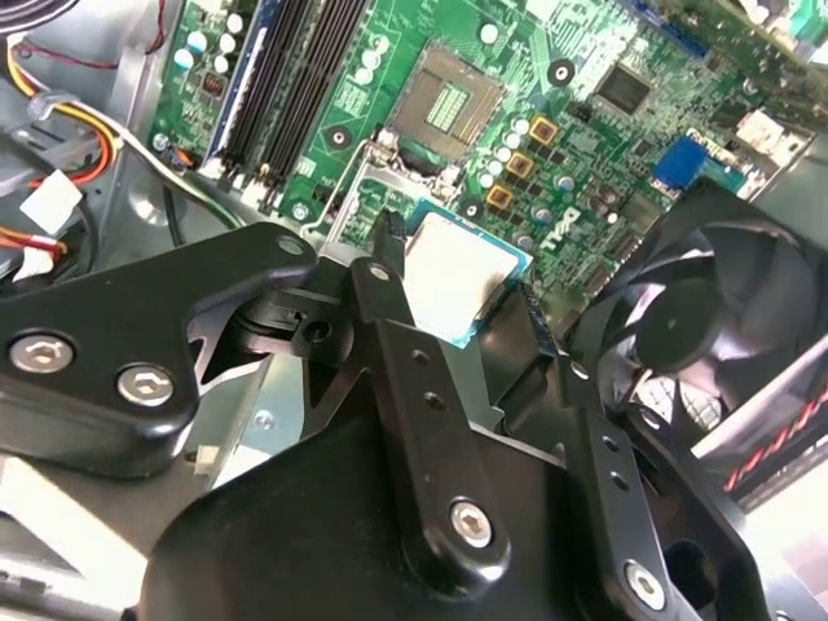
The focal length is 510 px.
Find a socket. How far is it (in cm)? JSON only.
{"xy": [448, 110], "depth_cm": 23.5}
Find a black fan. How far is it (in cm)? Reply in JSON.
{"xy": [674, 322], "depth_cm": 18.3}
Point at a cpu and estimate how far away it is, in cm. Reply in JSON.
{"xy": [463, 281], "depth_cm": 15.1}
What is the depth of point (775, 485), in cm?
14.4
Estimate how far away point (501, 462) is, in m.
0.09
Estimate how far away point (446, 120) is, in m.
0.24
